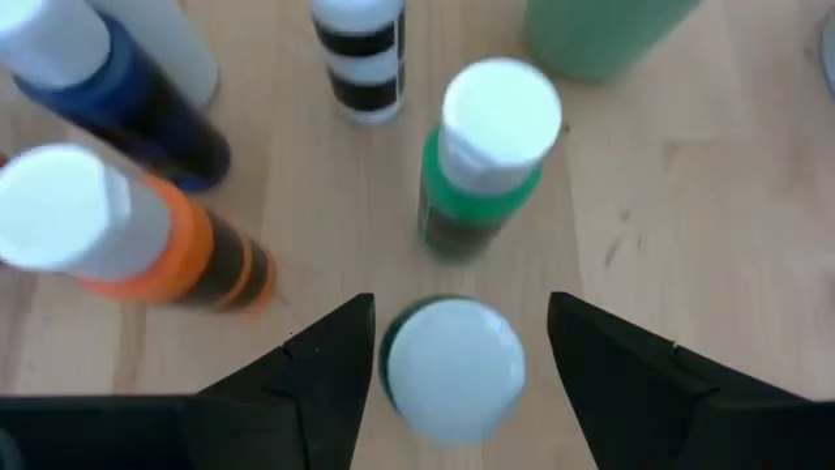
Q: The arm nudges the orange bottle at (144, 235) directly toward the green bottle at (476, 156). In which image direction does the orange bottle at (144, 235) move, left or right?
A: Right
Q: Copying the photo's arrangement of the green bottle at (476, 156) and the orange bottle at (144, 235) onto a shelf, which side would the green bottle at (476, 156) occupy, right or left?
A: Right
